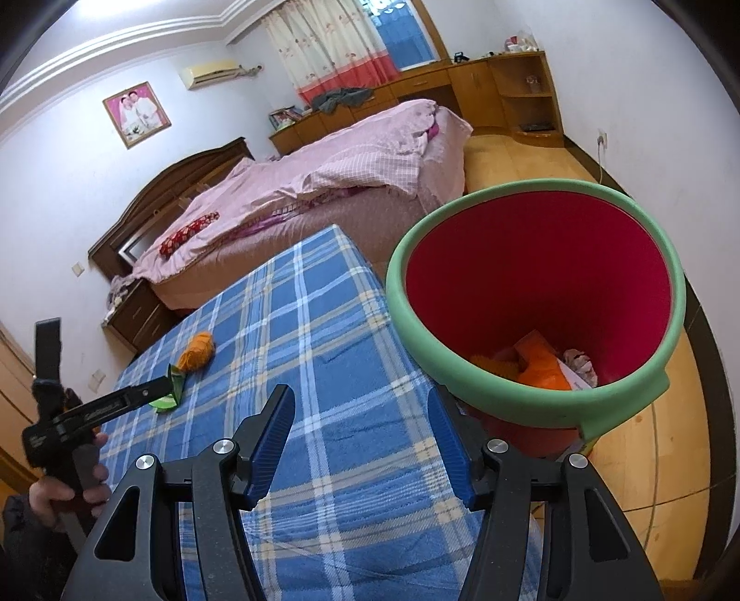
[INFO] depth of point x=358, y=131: 143.3 cm
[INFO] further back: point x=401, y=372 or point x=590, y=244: point x=590, y=244
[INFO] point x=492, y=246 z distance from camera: 28.4 cm
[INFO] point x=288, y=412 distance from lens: 10.5 cm
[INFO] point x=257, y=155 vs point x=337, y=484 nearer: point x=337, y=484
